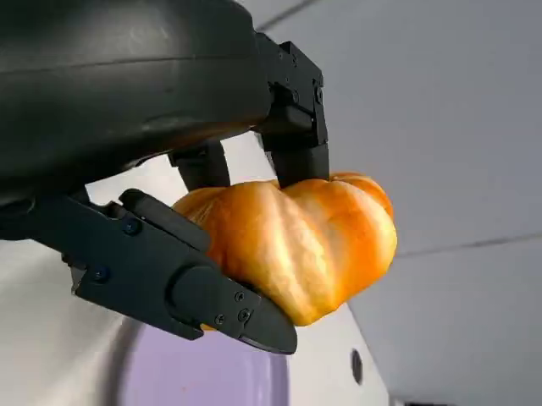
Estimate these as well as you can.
Q1. Which one is more distant from the lens: the spot at 457,40 or the spot at 469,368?
A1. It's the spot at 469,368.

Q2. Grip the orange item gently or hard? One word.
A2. Gently

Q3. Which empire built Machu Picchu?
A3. The Inca Empire

Q4. the depth at the plate located at 204,375?
A4. The plate located at 204,375 sits about 0.264 meters away.

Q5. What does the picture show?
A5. A black robotic gripper holds a ridged, golden-orange item that looks like a croissant above a white surface with a purple dish on it.

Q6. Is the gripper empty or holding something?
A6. Holding something

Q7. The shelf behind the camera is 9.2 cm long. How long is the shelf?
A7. 9.2 cm

